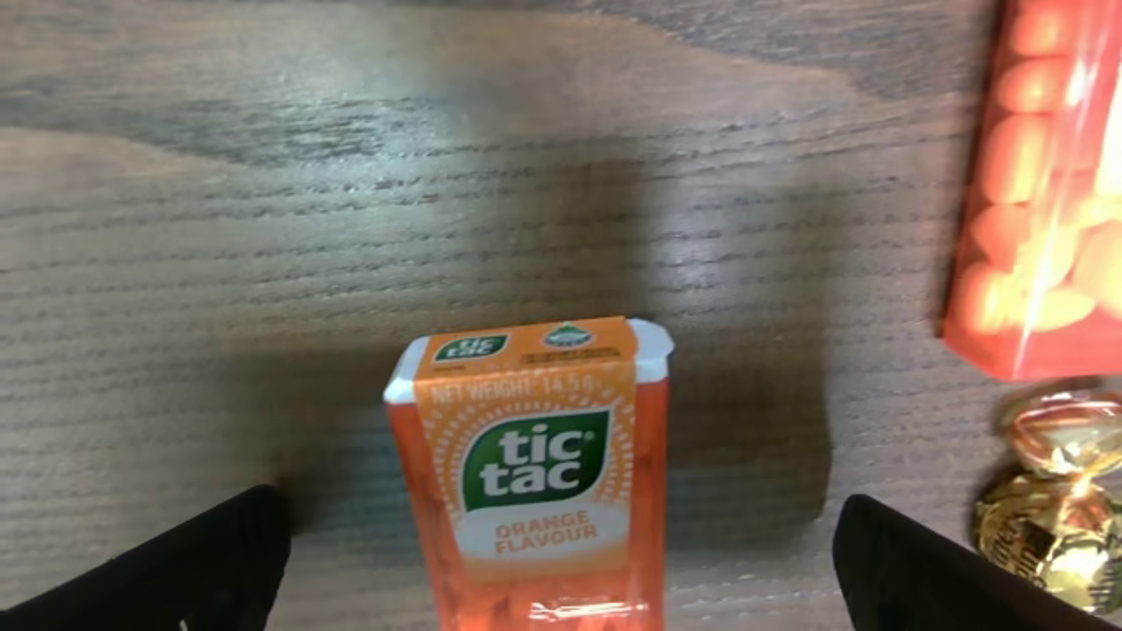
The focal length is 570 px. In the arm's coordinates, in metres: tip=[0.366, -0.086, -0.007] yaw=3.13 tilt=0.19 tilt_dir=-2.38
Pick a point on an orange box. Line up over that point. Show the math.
Orange box: at (533, 474)
Going straight down, the gripper lands at: (550, 527)
Error right in the image ≈ -0.003 m
Error up in the image ≈ 0.020 m
Image right, in the arm's axes = (cos(yaw), sin(yaw)) = (cos(3.13), sin(3.13)) = (-1.000, 0.012)
Image up, in the arm's axes = (-sin(yaw), cos(yaw)) = (-0.012, -1.000)
Move = error right × image right + error up × image up = -0.003 × (-1.000, 0.012) + 0.020 × (-0.012, -1.000) = (0.003, -0.020) m
New position = tip + move = (0.366, -0.086) + (0.003, -0.020) = (0.369, -0.106) m
Distance to move = √(0.003² + (-0.020)²) = 0.02022 m
Lined up before the move (within 0.02 m)? 0.02022 ≥ 0.02, so no
